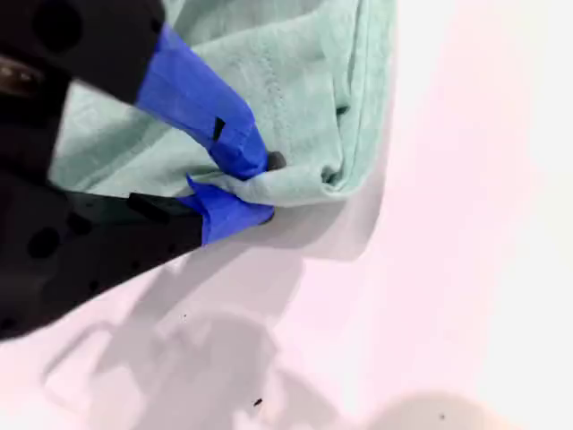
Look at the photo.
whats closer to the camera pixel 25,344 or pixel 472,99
pixel 472,99
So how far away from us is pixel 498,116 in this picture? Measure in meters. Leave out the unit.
0.167
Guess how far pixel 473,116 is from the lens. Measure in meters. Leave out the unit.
0.170
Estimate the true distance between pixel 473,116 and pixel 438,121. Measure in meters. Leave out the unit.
0.016
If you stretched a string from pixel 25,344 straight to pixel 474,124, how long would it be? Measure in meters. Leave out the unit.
0.293
